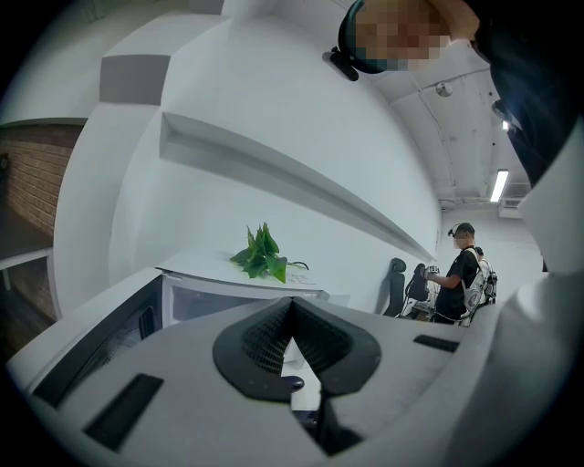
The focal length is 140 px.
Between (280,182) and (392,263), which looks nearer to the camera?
(280,182)

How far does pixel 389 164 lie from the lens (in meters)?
0.99

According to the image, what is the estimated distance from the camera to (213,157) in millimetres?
578

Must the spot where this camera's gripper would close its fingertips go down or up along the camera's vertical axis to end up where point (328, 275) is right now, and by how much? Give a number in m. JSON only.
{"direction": "down", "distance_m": 0.264}

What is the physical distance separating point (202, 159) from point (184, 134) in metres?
0.17

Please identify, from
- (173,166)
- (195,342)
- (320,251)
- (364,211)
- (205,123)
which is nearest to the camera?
(195,342)

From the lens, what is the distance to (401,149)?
1.16 meters

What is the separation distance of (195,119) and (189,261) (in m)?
0.55

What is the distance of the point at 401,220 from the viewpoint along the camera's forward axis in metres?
1.13

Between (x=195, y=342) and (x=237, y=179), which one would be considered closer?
(x=195, y=342)

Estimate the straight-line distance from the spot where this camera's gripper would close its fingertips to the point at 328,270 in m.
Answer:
0.91

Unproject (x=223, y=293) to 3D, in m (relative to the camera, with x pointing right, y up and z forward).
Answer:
(-0.128, -0.116, 0.227)

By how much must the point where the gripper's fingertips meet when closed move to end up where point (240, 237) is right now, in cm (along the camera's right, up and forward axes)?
(-26.8, 2.0, 55.8)

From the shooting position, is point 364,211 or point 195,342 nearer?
point 195,342

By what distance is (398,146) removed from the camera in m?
1.11

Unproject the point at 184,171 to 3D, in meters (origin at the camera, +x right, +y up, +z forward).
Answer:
(-0.507, 0.285, 0.524)

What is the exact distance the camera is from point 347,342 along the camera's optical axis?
5.4cm

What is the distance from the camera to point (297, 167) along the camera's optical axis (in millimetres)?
660

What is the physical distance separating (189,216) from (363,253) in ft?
4.17

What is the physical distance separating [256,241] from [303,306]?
0.27 metres

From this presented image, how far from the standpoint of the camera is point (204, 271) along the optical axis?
0.24 meters

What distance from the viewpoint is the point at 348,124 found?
745 mm

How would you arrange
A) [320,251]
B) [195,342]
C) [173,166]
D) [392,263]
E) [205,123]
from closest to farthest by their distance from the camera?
[195,342] → [205,123] → [173,166] → [320,251] → [392,263]

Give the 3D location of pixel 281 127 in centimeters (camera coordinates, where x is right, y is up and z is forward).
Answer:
(-4.9, 48.3, 54.9)

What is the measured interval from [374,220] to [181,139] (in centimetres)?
150.9

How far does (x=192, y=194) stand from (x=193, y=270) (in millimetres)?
498

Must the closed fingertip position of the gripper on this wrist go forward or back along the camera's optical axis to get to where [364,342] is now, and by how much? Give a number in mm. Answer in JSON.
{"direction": "back", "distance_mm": 61}
